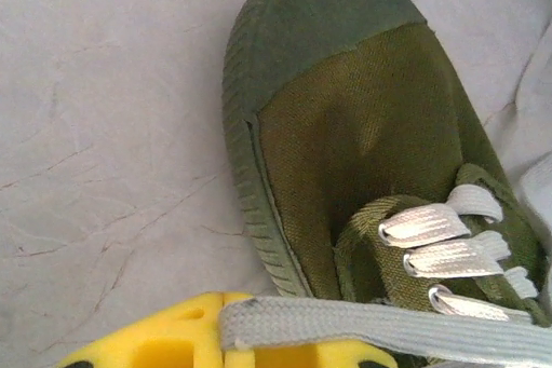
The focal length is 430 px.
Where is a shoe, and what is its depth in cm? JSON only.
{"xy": [367, 171], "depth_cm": 14.0}
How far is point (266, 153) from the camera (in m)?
0.132
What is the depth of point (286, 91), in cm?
13.1
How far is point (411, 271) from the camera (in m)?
0.130
